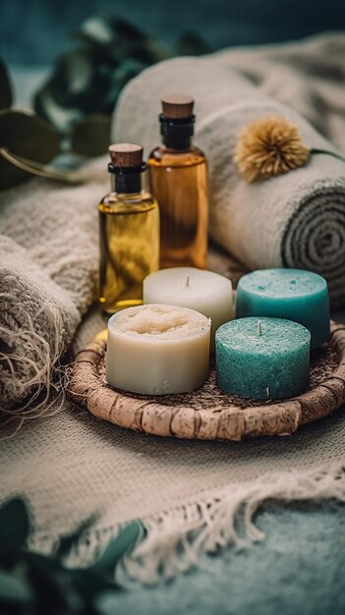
- the amber glass bottle at <180, 187> width: 3.7 cm
- max dimension of the amber glass bottle at <180, 187>: 11.0 cm
- object width the white pillar candle at <157, 350>: 5.5 cm
- width (the teal candle at <262, 358>): 5.0 cm
